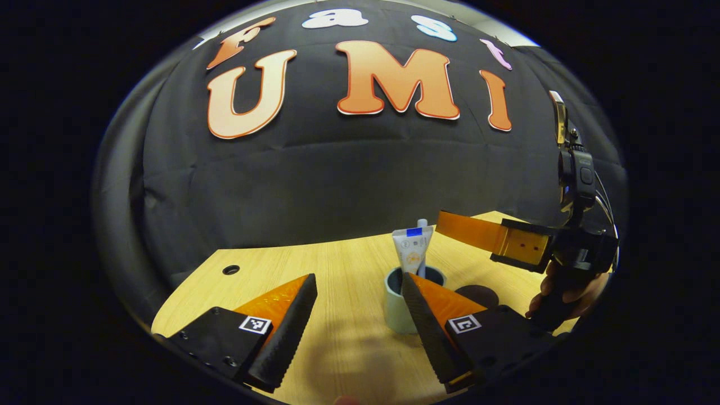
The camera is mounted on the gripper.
Input: What is the direct line distance between the cup located at <401, 306> and the dark coaster located at <477, 293>?
Output: Roughly 0.194 m.
Input: What's the camera depth reading for the toothpaste located at <413, 251>?
Output: Roughly 0.202 m from the viewpoint.
Input: Please tell me the depth of the dark coaster located at <477, 293> as seen from the camera.
Output: Around 0.250 m.
Input: The spot at <507, 162> or the cup located at <401, 306>: which one is farther away from the camera?
Output: It would be the spot at <507, 162>.
